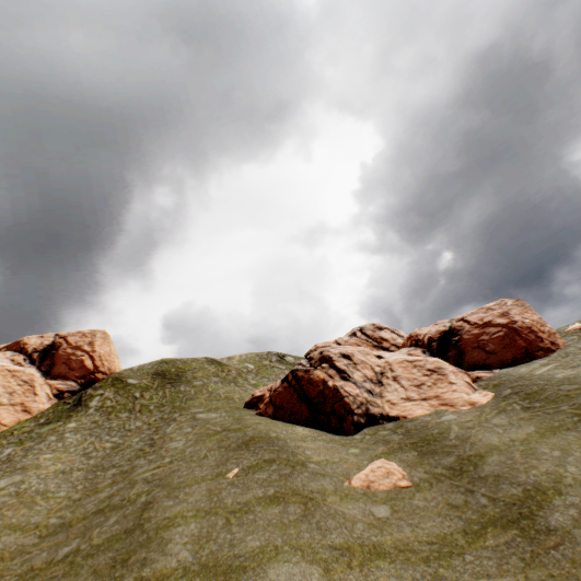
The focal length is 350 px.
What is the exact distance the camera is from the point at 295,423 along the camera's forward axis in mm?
24476

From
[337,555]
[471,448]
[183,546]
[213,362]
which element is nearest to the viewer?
[337,555]

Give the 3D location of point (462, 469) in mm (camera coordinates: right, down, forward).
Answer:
(7245, 7661, 14155)

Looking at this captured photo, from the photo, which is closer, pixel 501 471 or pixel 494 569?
pixel 494 569

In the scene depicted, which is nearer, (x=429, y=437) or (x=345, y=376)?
(x=429, y=437)

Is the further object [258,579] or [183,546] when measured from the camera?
[183,546]

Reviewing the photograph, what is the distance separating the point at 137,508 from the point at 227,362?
1298 inches

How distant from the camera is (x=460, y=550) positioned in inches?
409

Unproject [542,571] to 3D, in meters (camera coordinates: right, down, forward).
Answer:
(6.79, 7.64, 8.86)

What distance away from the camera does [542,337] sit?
2485cm

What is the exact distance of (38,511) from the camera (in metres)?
18.3

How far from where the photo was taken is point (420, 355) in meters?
28.8

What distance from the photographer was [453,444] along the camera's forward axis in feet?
53.7

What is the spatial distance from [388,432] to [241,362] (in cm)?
3057

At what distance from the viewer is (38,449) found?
2767 centimetres

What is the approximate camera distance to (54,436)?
1174 inches

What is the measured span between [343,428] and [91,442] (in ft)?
67.7

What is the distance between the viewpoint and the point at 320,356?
2958 centimetres

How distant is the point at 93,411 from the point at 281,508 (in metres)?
27.7

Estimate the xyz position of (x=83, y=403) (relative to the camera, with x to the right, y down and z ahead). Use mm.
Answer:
(-21216, 11913, 35987)

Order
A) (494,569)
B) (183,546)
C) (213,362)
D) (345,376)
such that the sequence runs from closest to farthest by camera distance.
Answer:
(494,569) < (183,546) < (345,376) < (213,362)

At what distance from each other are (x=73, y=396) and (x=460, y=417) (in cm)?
3863

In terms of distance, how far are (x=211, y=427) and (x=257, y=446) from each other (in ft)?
23.8
